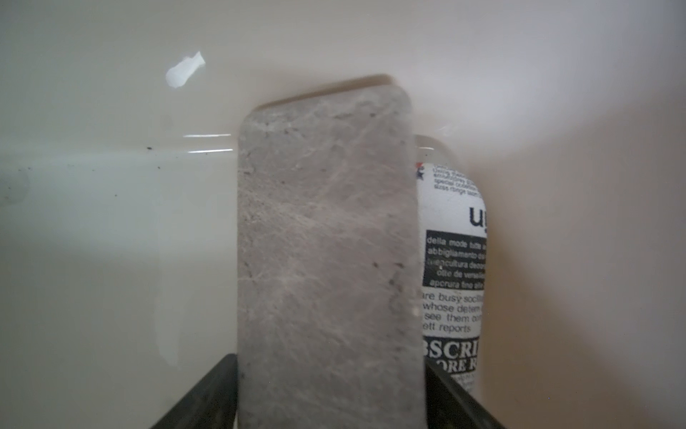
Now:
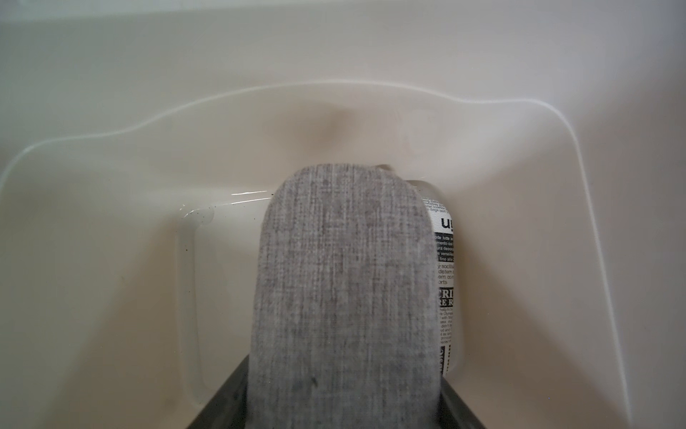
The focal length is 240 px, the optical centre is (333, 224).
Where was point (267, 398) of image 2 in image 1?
moved
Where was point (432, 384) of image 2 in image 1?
moved
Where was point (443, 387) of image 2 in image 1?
moved
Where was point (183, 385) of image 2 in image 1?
out of view
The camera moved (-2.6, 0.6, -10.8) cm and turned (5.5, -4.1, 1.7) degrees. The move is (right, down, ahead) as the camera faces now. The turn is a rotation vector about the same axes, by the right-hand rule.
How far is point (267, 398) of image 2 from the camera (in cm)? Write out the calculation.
In image 1: it moved, so can't triangulate
Depth by eye ≈ 6.0 cm
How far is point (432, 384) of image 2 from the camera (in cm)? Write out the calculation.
In image 1: it moved, so can't triangulate
Depth by eye ≈ 6.2 cm
